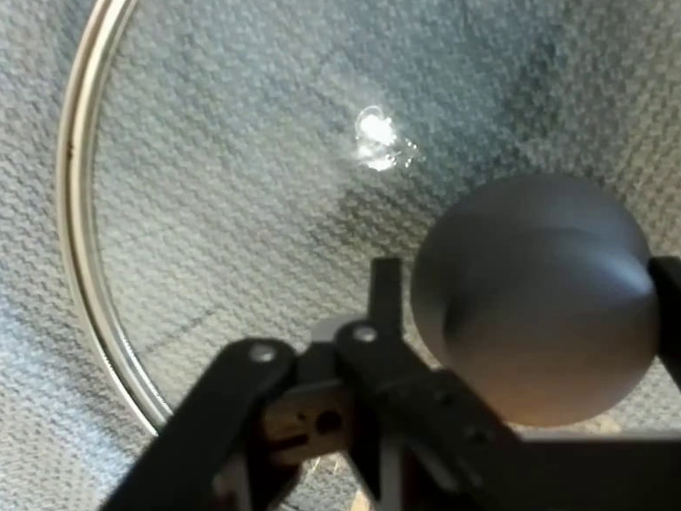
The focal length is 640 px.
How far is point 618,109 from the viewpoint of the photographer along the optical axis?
173mm

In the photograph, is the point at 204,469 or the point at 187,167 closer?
the point at 204,469

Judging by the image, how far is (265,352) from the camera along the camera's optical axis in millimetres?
116

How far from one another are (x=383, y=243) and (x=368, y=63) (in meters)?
0.05

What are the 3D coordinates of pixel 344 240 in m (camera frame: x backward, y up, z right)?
(-0.196, 0.005, 0.001)

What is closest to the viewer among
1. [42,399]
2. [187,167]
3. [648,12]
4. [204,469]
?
[204,469]

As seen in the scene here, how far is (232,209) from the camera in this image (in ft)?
0.64

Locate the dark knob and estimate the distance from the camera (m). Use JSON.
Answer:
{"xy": [536, 311], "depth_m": 0.138}

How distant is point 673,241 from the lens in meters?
0.19

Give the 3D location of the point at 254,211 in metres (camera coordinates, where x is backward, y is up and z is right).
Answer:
(-0.194, 0.013, -0.025)

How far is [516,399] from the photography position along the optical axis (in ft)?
0.48

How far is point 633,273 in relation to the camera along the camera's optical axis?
13.7cm

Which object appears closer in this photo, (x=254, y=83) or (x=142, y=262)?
(x=254, y=83)

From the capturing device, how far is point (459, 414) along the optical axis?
0.09 meters

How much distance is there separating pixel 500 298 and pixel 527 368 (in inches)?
0.70

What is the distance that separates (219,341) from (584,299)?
0.12 meters

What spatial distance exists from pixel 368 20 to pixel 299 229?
0.209 feet

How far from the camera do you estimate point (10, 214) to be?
0.661 ft
